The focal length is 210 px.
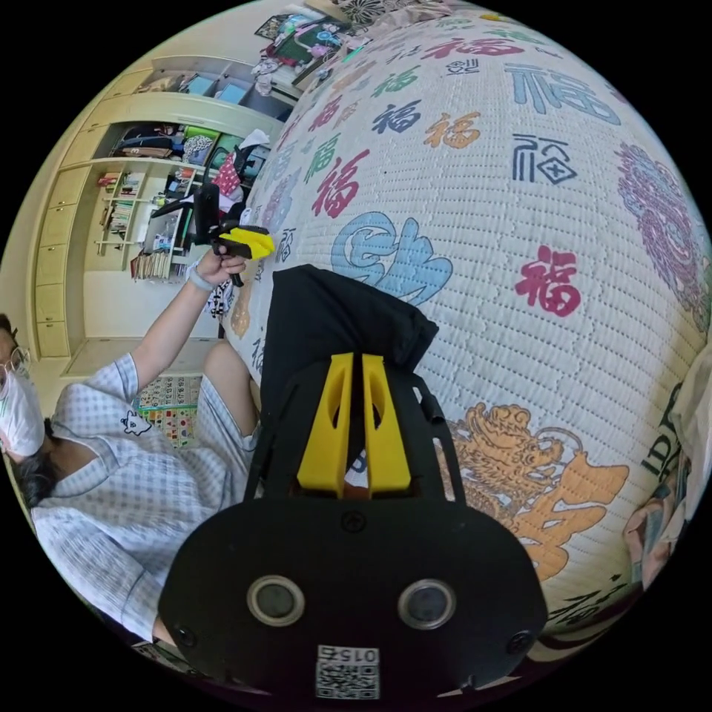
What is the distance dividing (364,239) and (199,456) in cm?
49.9

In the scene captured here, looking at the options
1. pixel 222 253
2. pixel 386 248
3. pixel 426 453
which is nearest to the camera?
pixel 426 453

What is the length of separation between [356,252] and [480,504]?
0.846ft

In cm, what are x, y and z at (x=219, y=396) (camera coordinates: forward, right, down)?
(47.9, -36.1, 9.1)

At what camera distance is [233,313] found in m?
0.543

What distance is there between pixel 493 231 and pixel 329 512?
0.178m

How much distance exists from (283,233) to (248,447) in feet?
1.610

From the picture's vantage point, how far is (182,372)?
5.222ft

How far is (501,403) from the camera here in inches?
4.56

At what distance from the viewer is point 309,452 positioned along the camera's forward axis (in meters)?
0.068

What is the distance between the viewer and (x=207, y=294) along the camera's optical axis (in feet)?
1.204

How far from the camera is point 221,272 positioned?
0.344 m

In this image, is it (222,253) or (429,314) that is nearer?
(429,314)

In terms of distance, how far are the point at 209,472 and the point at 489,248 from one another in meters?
0.533

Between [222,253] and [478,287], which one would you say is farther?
[222,253]

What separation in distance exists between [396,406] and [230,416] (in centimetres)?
52.7

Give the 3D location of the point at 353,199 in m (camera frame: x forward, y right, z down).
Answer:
(0.204, -0.004, -0.191)

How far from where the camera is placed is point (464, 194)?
11.9cm

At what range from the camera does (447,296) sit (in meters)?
0.140

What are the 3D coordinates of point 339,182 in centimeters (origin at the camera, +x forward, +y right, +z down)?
(22.0, -2.3, -24.3)

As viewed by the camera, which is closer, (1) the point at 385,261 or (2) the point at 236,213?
(1) the point at 385,261

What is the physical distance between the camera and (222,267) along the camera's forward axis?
333 mm

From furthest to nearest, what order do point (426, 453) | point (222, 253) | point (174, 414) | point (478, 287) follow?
point (174, 414), point (222, 253), point (478, 287), point (426, 453)
